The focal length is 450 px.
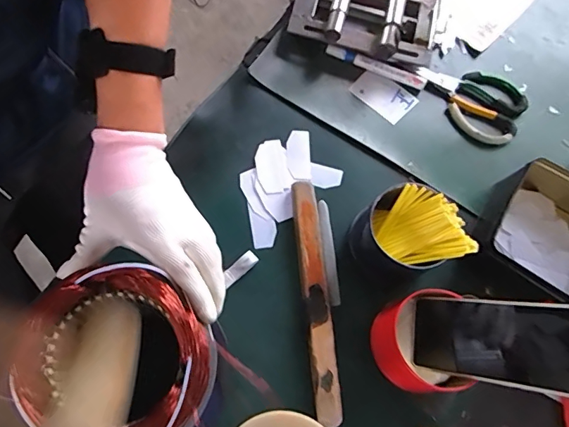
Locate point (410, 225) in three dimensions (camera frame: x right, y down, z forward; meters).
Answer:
(0.138, 0.015, 0.527)

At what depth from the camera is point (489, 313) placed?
2.385 ft

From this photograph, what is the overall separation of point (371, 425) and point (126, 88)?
0.449 m

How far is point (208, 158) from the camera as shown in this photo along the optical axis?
58.6 cm

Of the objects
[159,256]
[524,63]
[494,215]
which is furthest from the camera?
[524,63]

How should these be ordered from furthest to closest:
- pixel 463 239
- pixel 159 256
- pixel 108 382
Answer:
pixel 463 239, pixel 159 256, pixel 108 382

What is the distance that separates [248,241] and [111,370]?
288mm

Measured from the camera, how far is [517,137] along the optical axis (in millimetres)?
675

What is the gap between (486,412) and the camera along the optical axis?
1.736 feet

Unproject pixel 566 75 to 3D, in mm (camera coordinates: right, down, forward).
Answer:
(409, -201, 733)

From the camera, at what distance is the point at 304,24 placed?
648 mm

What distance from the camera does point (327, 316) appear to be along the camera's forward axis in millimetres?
510

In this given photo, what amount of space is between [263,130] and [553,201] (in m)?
0.385

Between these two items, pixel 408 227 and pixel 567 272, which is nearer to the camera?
pixel 408 227

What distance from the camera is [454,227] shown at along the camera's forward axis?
0.507 m

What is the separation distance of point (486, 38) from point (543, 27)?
96mm

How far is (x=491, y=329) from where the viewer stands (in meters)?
0.720

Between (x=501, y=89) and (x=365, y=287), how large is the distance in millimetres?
359

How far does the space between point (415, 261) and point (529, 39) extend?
45.4 centimetres

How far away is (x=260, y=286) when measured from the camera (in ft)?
1.732

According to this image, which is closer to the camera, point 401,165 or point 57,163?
point 57,163

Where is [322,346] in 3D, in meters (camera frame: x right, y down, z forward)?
(0.040, 0.147, 0.496)
